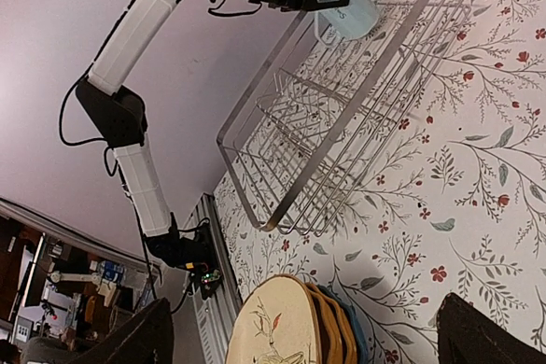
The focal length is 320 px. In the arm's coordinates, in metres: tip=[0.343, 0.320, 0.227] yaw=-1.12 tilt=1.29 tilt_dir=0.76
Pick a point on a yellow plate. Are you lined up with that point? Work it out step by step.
Yellow plate: pixel (274, 345)
Spot straight below the gripper: (492, 330)
Gap right in the picture ≈ -0.224 m
Gap up in the picture ≈ 0.024 m (measured in the arm's xy plane; from this camera angle, the point appears below the landing spot)
Picture right, in the arm's axes = (cos(yaw), sin(yaw)) = (cos(-1.12), sin(-1.12)) = (0.436, -0.900)
Picture up, in the arm's axes = (-sin(yaw), cos(yaw)) = (0.900, 0.436)
Move = gap right × picture right + gap up × picture up = -0.224 × (0.436, -0.900) + 0.024 × (0.900, 0.436) = (-0.076, 0.212) m
Target = tip + move = (0.343, 0.320) + (-0.076, 0.212) = (0.267, 0.532) m
Distance to move = √((-0.076)² + 0.212²) = 0.225 m
Lined up (within 0.02 m)? 0.225 ≥ 0.02, so no
